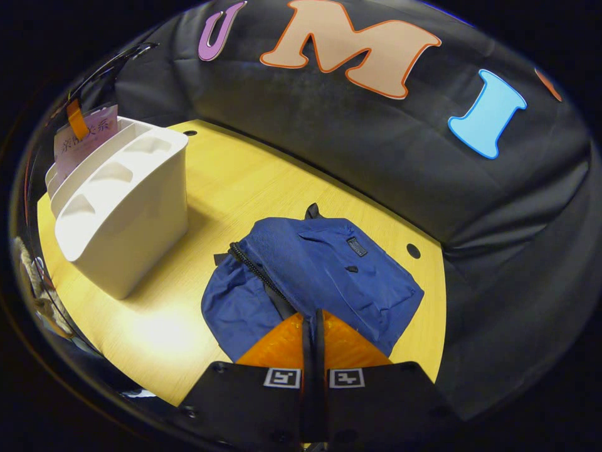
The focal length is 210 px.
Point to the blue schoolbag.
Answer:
(320, 270)

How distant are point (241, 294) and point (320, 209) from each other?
31.2 centimetres

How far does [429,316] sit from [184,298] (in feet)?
1.59

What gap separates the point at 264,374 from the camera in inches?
2.40

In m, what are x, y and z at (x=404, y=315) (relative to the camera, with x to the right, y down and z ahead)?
(0.178, 0.177, 0.284)

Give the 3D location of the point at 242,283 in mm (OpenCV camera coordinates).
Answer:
(-83, 90, 263)

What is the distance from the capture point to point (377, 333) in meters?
0.26

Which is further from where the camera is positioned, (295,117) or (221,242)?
(295,117)

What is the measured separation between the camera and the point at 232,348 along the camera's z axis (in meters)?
0.19

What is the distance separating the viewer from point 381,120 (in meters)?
0.40

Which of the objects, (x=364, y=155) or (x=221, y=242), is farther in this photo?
(x=364, y=155)

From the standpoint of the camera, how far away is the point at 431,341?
29.1 centimetres

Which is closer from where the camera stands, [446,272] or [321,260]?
[321,260]

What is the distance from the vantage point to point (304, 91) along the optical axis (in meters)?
0.42

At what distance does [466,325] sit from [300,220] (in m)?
0.81

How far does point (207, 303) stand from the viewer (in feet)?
0.73

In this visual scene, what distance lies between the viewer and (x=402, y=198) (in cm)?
52.3

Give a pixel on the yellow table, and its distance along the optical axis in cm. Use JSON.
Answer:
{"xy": [239, 182], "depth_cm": 46.4}

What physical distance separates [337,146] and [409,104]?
0.785ft
